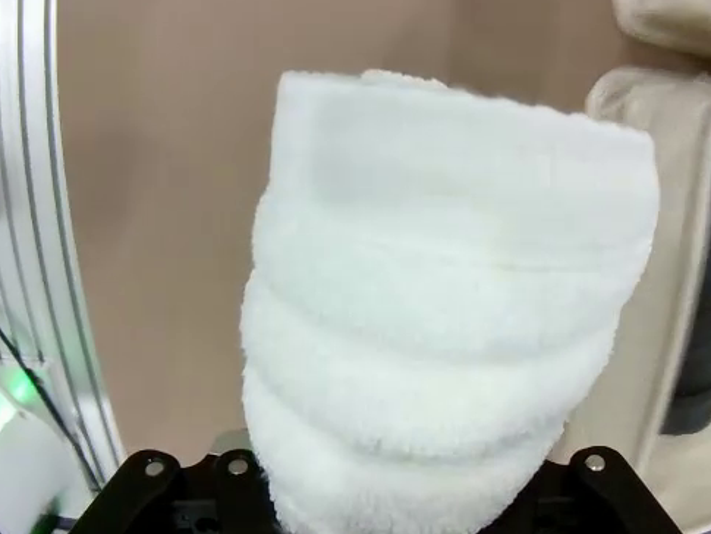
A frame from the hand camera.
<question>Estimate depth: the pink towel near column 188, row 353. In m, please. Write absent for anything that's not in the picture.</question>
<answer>absent</answer>
<question>Find the distance between pixel column 57, row 15 and the camera. In m, please.</question>
<answer>roughly 0.253 m</answer>
<question>What is the distance between the camera and pixel column 499, row 464 in m?</question>
<answer>roughly 0.085 m</answer>
<question>how far away is the white towel near column 443, row 346 from the camera in this shot
In m, please. Write absent for anything that's not in the picture.</question>
<answer>roughly 0.077 m</answer>
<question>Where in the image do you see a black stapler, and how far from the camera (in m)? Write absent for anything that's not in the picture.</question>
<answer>absent</answer>
